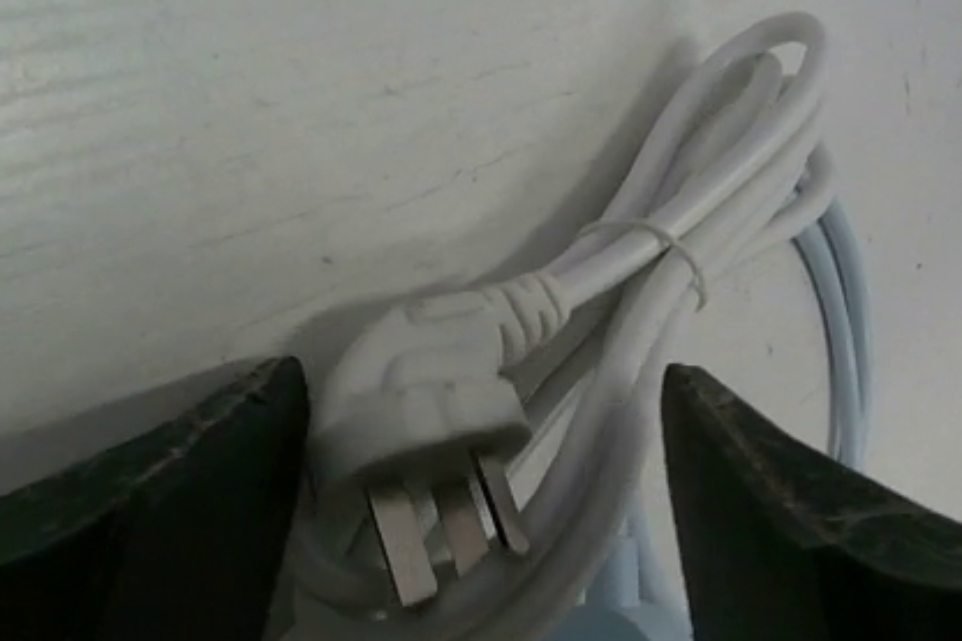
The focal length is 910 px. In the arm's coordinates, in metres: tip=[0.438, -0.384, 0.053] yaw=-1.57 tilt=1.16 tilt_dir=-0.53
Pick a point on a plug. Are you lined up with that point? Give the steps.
Plug: at (424, 422)
Spot straight below the gripper: (479, 383)
Gap right in the picture ≈ -0.021 m
Gap up in the picture ≈ -0.004 m
Picture right, in the arm's axes = (cos(yaw), sin(yaw)) = (cos(-1.57), sin(-1.57)) = (0.001, -1.000)
Picture up, in the arm's axes = (-sin(yaw), cos(yaw)) = (1.000, 0.001)
Move = gap right × picture right + gap up × picture up = -0.021 × (0.001, -1.000) + (-0.004) × (1.000, 0.001) = (-0.004, 0.021) m
New position = tip + move = (0.438, -0.384) + (-0.004, 0.021) = (0.434, -0.363) m
Distance to move = √((-0.004)² + 0.021²) = 0.021 m
Lined up (within 0.02 m)? 0.021 ≥ 0.02, so no
